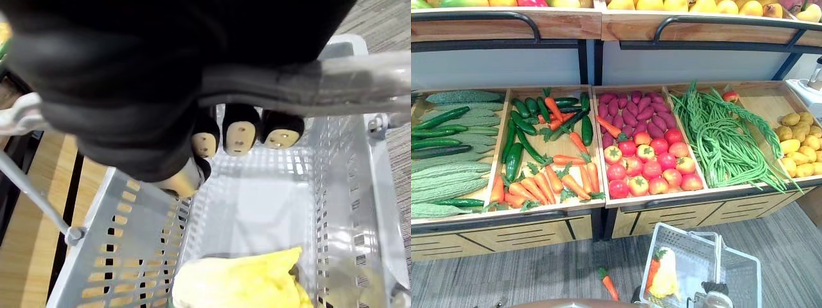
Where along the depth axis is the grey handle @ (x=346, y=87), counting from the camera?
Approximately 6.0 centimeters
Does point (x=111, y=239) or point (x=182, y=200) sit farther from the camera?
Point (x=182, y=200)
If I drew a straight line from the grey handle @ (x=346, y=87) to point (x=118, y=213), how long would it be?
Approximately 22.8 centimeters
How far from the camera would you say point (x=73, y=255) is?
Approximately 17.8 centimeters
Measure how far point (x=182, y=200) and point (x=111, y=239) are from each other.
Approximately 14.3 centimeters
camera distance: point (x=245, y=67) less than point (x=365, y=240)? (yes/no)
Yes
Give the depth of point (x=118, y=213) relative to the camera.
Approximately 22.1 centimeters
